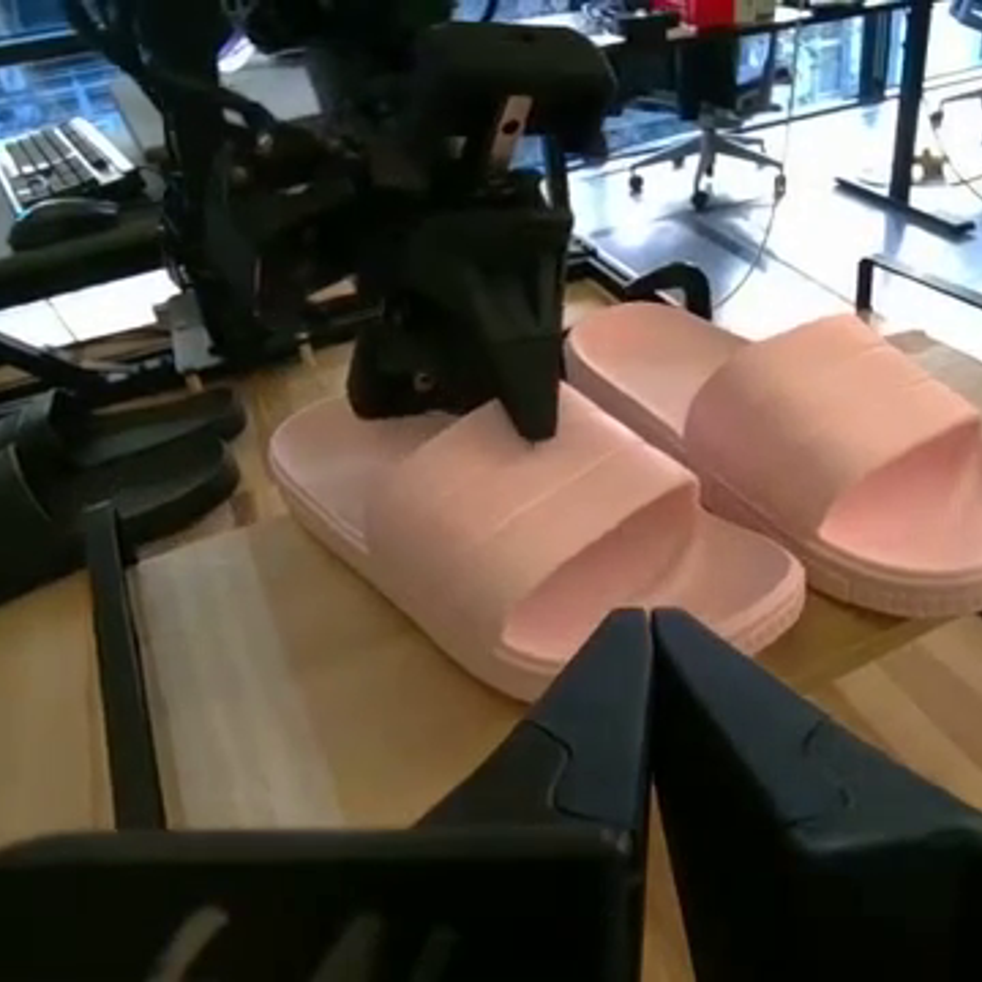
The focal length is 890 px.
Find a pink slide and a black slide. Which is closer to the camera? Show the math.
Pink slide: pixel (844, 459), depth ≈ 31.6 cm
Black slide: pixel (55, 426), depth ≈ 69.1 cm
Compare the depths: 31.6 < 69.1
Answer: pink slide
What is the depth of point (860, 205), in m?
3.479
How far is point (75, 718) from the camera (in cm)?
50.2
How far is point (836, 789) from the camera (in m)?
0.063
